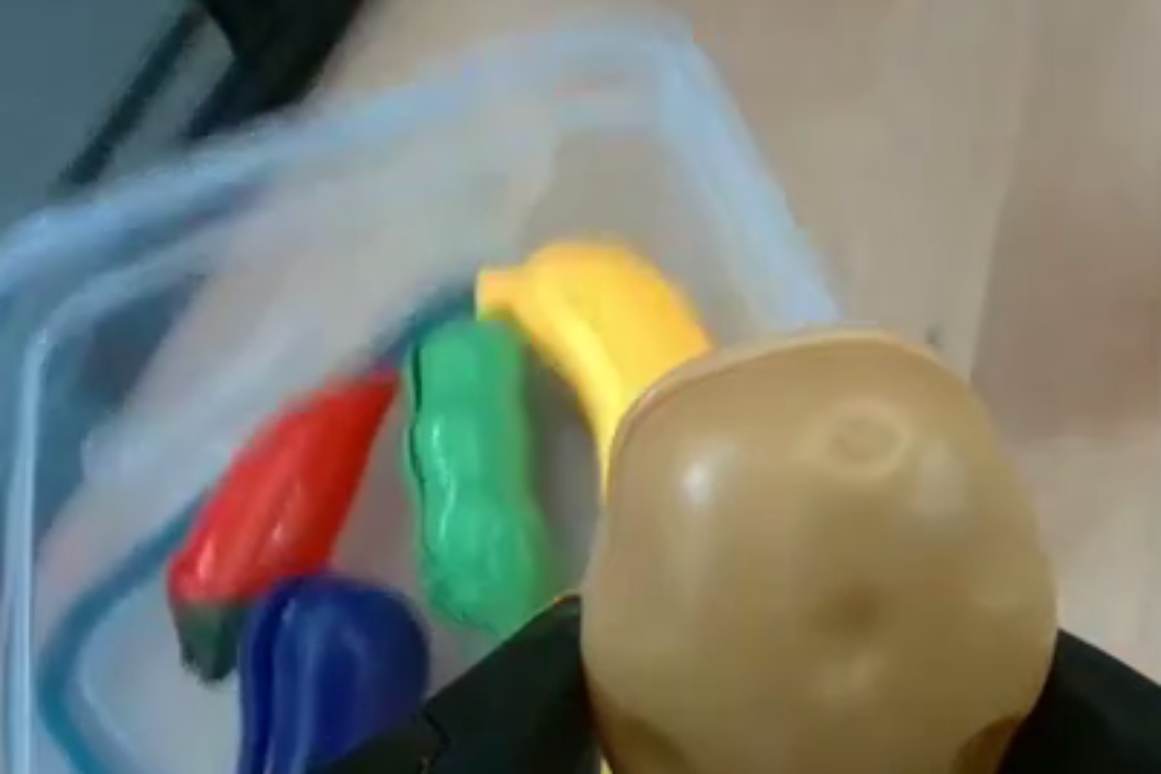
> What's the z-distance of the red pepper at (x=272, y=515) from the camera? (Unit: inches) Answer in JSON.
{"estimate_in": 8.1}
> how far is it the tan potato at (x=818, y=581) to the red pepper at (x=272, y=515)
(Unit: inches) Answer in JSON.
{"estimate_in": 6.7}
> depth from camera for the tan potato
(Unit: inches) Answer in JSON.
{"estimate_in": 2.9}
